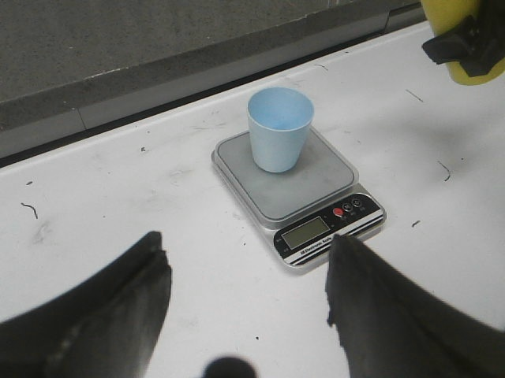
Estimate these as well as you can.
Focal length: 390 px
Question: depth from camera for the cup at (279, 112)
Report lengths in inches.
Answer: around 18.2 inches

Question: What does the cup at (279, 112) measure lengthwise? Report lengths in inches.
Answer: around 3.9 inches

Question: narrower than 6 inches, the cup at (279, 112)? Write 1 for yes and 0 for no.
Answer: 1

